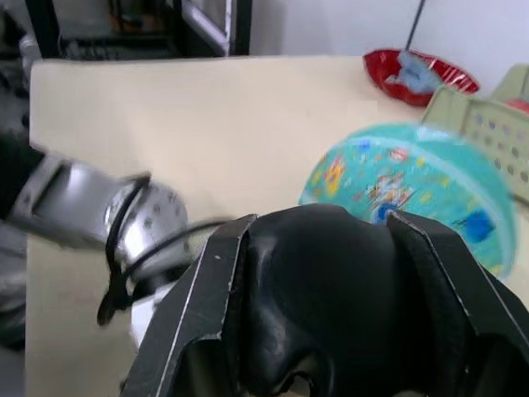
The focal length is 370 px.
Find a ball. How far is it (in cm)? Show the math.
Location: (413, 168)
Endpoints: (329, 151), (515, 221)
Size in the image = √((515 - 329)² + (221 - 151)²) = 199 px
Real size ≈ 14.1 cm
Distance from the camera = focal length · real size / size in the image = 370 · 14.1 / 199 = 26.2 cm
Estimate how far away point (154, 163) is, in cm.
45.7
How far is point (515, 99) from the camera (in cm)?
62.3
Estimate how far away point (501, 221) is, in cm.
23.5
